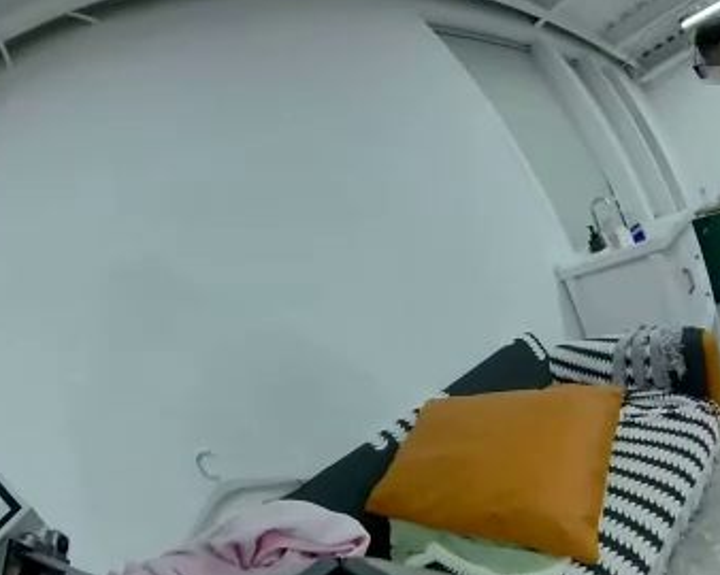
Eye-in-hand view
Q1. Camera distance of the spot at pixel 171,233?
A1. 33.9 inches

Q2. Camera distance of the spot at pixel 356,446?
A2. 33.4 inches

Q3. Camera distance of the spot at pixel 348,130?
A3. 47.7 inches

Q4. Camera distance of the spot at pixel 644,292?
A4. 43.9 inches

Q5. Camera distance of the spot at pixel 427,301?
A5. 43.2 inches

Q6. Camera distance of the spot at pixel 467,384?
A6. 40.0 inches

